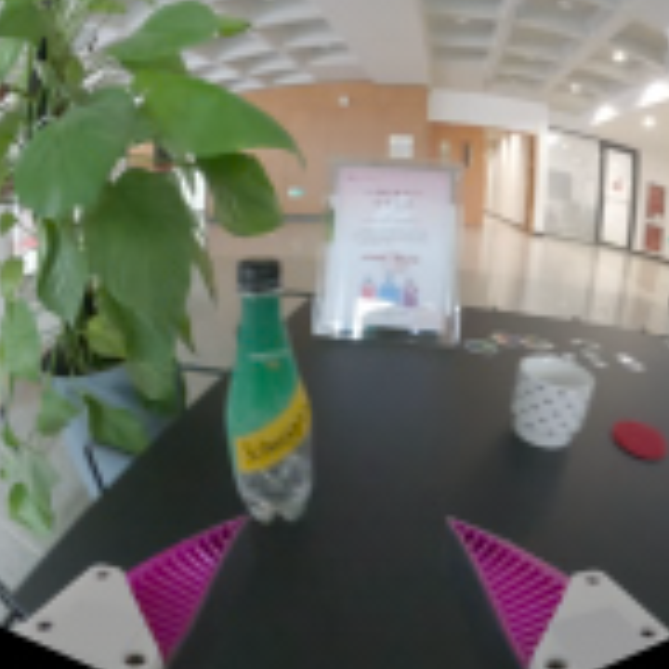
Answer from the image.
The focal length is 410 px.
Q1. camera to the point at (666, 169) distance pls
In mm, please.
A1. 5480

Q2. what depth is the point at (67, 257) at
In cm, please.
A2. 46.2

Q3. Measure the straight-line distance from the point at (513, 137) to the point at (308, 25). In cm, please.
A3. 455.4

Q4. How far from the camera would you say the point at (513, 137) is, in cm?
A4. 680.2

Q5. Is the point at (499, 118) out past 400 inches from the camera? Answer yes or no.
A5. No

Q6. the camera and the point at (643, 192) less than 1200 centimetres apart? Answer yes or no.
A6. Yes

